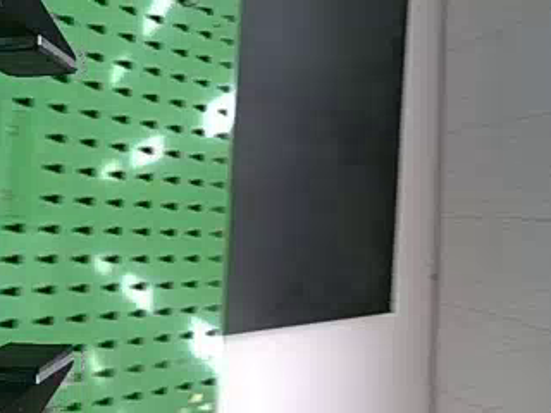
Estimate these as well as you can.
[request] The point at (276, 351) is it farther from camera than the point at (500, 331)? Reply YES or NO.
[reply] NO
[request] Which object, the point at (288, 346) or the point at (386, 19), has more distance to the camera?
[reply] the point at (386, 19)
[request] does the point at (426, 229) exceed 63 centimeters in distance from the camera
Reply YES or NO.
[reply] YES
